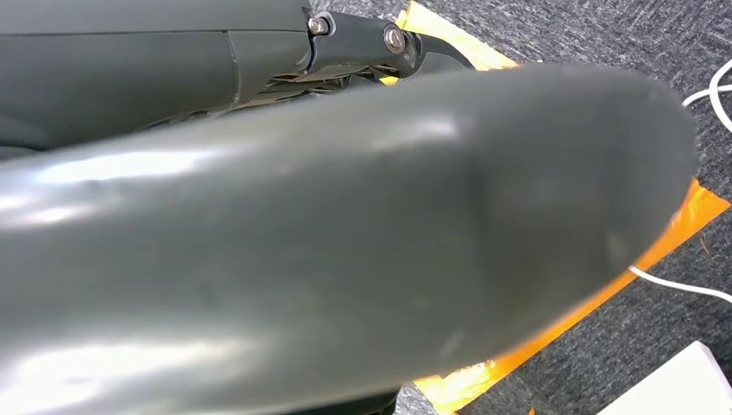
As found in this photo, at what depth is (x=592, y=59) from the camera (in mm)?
125

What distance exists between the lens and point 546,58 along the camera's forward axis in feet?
0.432

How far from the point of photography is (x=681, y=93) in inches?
4.53

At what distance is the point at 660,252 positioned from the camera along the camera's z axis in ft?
0.409

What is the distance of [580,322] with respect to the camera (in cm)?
14.4
